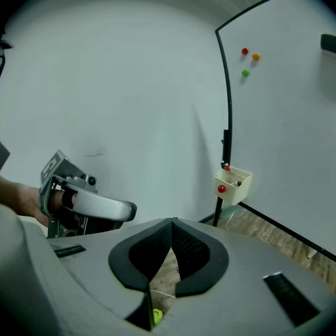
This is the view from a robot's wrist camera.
[request] Estimate depth: point <220, 220>. In millimetres, please. Number only.
[reply] 1135
[request] Check which of point <234, 162> and point <164, 202> is farther from the camera.
[reply] point <164, 202>
[request] How far are point <192, 205> and point <202, 136> from each other? In millimetres, please. Number only.
[reply] 686
